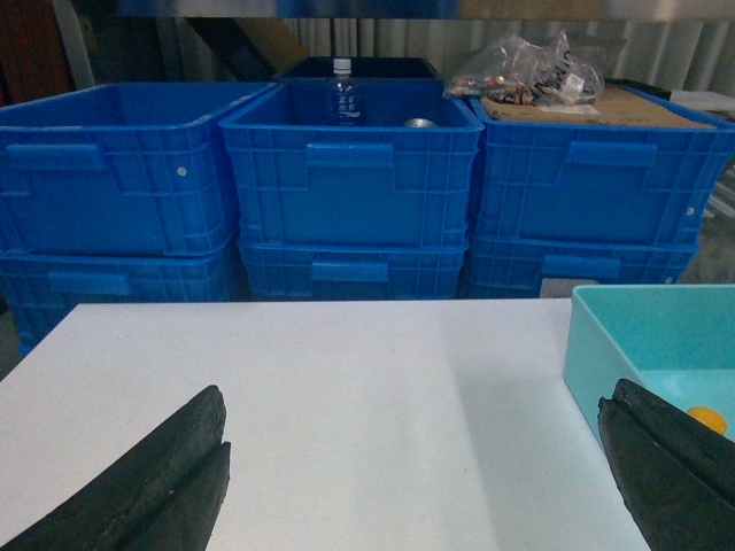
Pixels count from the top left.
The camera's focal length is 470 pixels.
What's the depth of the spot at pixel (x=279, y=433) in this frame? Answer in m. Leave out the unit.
0.411
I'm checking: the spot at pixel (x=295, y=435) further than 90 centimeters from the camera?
no
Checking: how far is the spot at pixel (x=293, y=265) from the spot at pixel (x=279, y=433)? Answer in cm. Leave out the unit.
27.2
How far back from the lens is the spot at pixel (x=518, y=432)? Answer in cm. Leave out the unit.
41.1
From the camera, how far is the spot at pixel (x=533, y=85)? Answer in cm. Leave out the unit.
74.4
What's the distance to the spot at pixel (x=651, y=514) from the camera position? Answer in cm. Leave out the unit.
8.8
